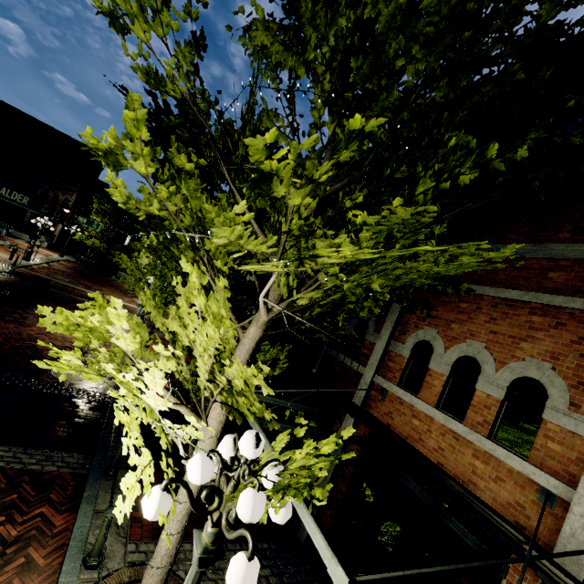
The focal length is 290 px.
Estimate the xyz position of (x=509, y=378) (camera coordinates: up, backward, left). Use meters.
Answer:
(-1.39, -4.72, -3.52)

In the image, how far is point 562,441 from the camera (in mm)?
3959

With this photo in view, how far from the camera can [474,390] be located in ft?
17.3

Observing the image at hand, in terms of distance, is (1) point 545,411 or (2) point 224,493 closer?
(2) point 224,493

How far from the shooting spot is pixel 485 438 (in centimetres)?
463

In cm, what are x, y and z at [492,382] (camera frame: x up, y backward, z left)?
(-152, -489, -335)

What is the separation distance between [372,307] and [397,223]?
2368mm

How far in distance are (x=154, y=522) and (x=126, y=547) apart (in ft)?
2.43

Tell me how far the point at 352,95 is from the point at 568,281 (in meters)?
4.43

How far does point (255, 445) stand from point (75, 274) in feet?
97.7

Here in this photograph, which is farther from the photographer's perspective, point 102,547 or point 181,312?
point 102,547

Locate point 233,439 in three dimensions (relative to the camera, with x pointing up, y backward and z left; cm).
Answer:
(-156, -309, 62)

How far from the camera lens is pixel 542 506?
3639mm

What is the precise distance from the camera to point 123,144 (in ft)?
9.82

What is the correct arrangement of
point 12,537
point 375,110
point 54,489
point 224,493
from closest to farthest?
point 375,110
point 224,493
point 12,537
point 54,489

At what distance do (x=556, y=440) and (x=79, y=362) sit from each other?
6.04m

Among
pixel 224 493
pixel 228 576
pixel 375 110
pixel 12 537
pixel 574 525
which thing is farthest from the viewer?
pixel 12 537

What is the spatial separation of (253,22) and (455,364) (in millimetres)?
6168

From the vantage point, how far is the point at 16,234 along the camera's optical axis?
31.0 meters

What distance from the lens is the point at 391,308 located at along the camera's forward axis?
7.22 metres

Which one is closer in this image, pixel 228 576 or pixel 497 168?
pixel 497 168

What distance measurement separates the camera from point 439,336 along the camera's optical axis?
6.02 meters

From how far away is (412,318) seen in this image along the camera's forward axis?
6.77 metres
